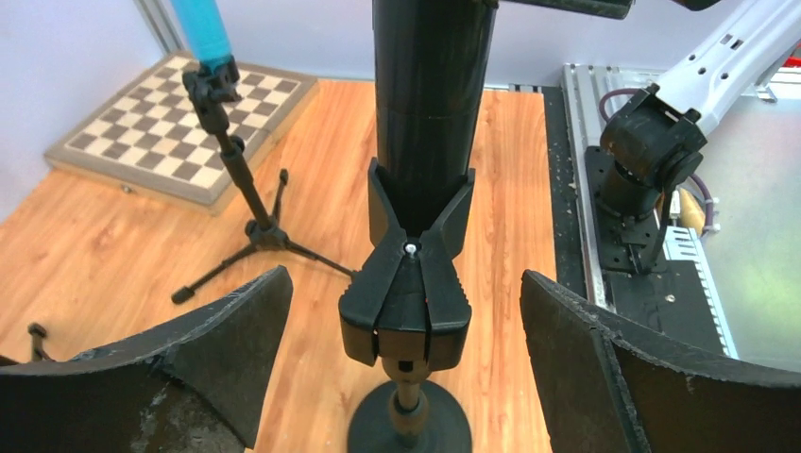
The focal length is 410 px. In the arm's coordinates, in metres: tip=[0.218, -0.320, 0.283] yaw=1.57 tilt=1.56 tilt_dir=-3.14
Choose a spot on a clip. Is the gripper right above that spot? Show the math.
Clip: pixel (406, 302)
Where the gripper would land: (404, 278)
Error right in the image ≈ 0.003 m
Error up in the image ≈ -0.021 m
Image right, in the arm's axes = (cos(yaw), sin(yaw)) = (cos(1.57), sin(1.57)) = (0.001, 1.000)
Image up, in the arm's axes = (-sin(yaw), cos(yaw)) = (-1.000, 0.001)
Move = error right × image right + error up × image up = 0.003 × (0.001, 1.000) + (-0.021) × (-1.000, 0.001) = (0.021, 0.003) m
Goal = tip + move = (0.218, -0.320) + (0.021, 0.003) = (0.239, -0.317) m
Length of the move = √(0.021² + 0.003²) = 0.021 m
Lined up (within 0.02 m)? 0.021 ≥ 0.02, so no
